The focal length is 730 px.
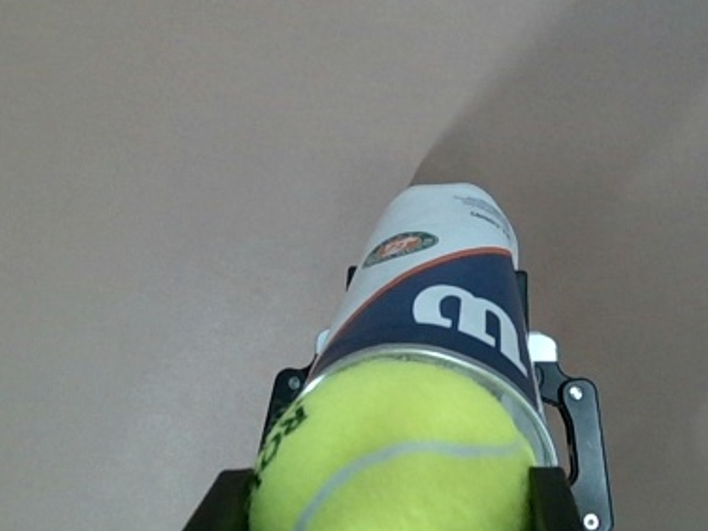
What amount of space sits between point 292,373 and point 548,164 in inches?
7.10

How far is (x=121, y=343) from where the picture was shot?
0.45 meters

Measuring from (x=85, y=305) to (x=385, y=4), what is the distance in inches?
9.70

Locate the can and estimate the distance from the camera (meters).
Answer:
(445, 298), 0.205 meters

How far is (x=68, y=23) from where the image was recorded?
394mm

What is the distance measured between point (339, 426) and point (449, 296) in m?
0.07

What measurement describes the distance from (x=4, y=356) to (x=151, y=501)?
12.8cm

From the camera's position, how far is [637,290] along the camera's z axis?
0.39 meters

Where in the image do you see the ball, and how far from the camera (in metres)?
(392, 514), 0.137 metres

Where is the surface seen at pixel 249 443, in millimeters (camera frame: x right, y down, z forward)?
(-63, 109, 461)

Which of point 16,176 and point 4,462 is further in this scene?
point 4,462

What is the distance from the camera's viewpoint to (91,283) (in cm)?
44.3

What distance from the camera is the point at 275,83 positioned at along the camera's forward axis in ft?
1.26

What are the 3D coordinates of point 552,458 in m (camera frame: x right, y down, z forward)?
(0.048, 0.047, 0.173)

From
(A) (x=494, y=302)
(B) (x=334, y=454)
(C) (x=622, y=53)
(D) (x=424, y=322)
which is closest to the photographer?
(B) (x=334, y=454)

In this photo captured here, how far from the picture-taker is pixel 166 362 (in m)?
0.45

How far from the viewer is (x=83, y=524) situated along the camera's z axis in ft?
1.65

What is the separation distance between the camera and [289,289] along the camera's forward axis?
42.2cm

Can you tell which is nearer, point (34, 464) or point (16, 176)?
point (16, 176)
